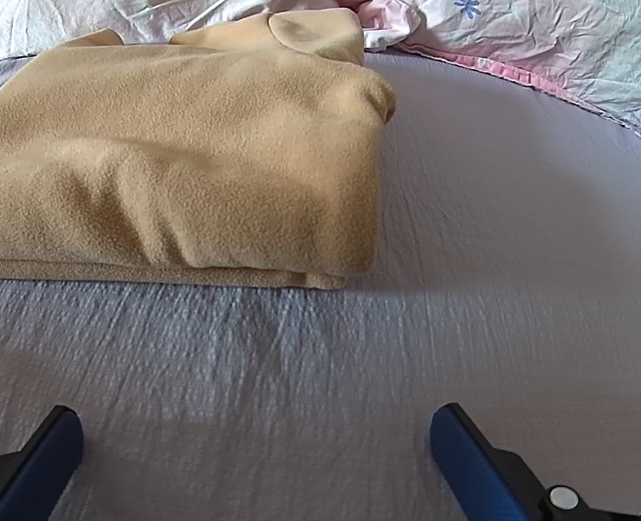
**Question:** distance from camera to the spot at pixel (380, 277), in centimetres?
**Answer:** Maybe 16.4 centimetres.

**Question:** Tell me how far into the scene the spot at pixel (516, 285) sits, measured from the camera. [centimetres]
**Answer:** The spot at pixel (516, 285) sits about 17.2 centimetres away.

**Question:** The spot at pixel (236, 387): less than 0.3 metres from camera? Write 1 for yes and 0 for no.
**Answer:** 1

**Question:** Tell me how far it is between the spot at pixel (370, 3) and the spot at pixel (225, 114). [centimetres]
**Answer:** About 31.4 centimetres apart.

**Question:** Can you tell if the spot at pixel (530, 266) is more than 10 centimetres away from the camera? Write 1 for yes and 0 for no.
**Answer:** 1

